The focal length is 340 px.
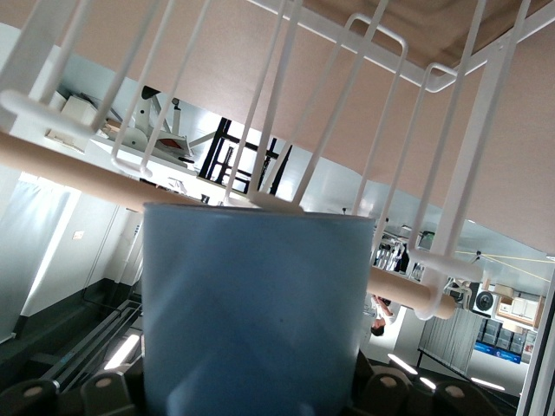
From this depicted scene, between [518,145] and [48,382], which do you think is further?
[518,145]

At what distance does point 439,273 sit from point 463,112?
0.587ft

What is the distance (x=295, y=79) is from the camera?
0.335 m

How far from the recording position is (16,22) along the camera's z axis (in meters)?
0.433

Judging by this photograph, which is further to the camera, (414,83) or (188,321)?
(414,83)

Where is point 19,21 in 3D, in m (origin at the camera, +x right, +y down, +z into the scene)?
(-0.333, -0.243, 0.428)

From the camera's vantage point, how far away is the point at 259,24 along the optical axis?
272 millimetres

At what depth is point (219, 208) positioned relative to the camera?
91 millimetres

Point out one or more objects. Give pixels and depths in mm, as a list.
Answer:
- cup (251, 312): 89 mm

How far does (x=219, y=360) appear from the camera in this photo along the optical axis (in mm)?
92

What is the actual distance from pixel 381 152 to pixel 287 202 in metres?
0.343

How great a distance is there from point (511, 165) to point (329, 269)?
14.30 inches

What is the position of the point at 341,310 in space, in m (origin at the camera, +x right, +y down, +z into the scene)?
(0.018, 0.028, 0.096)

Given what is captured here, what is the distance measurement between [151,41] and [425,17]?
0.919 ft

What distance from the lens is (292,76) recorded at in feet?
1.087

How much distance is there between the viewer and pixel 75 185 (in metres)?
0.145

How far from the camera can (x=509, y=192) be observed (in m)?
0.435

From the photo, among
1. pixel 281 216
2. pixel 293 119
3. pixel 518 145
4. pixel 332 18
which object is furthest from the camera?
pixel 293 119
